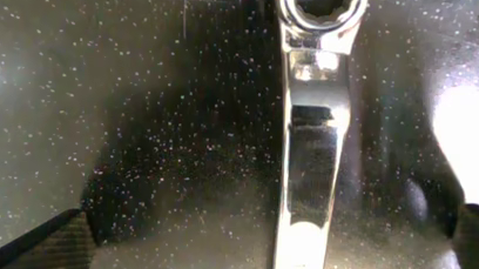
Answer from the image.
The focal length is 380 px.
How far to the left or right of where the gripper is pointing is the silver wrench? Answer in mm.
11 mm to the right or so.
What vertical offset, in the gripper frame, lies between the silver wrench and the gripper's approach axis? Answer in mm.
48 mm up in the tool frame.
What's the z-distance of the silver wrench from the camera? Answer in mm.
Estimated at 84 mm.
